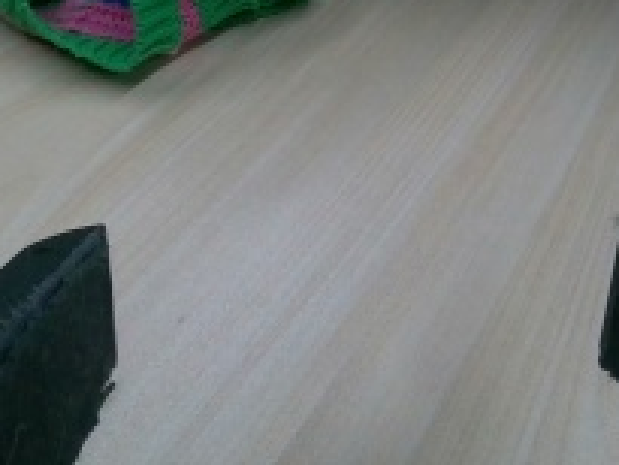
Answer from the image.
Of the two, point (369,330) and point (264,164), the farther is point (264,164).
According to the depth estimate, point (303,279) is 0.174 meters from the camera.
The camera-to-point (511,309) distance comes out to 0.172 meters.
